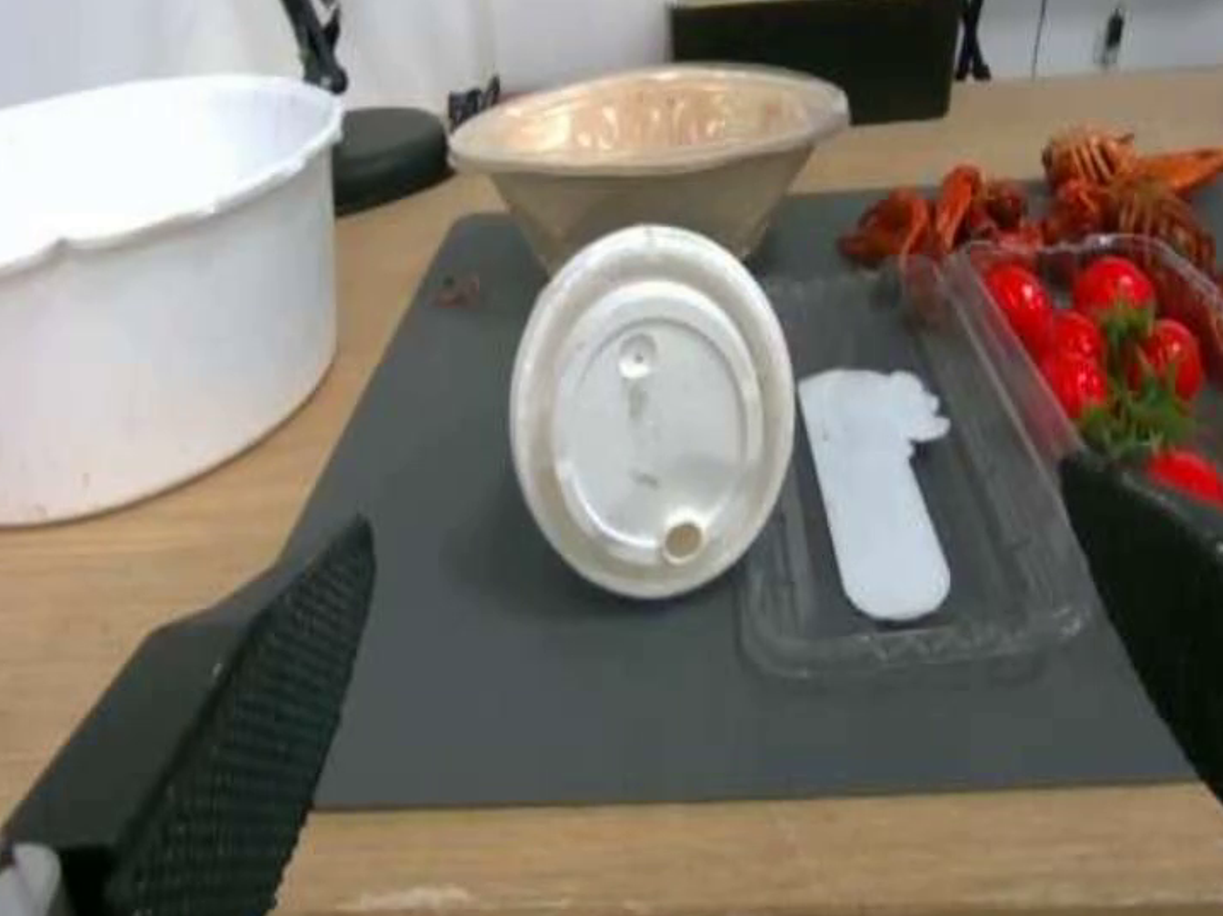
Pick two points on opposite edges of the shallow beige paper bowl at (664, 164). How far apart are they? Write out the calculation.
True span ≈ 16.1 cm
Edge pixels: (491, 176), (810, 154)
Span in pixels = √((810 − 491)² + (176 − 154)²) = 320 px
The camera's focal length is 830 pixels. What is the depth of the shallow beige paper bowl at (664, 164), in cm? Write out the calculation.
Distance = focal length × true span / span in pixels = 830 × 16.1 / 320 = 41.8 cm
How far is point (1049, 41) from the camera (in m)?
2.682
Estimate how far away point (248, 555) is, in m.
0.319
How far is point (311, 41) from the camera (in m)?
0.613
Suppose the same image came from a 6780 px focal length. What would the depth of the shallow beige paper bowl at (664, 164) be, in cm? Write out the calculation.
Distance = focal length × true span / span in pixels = 6780 × 16.1 / 320 = 341.1 cm
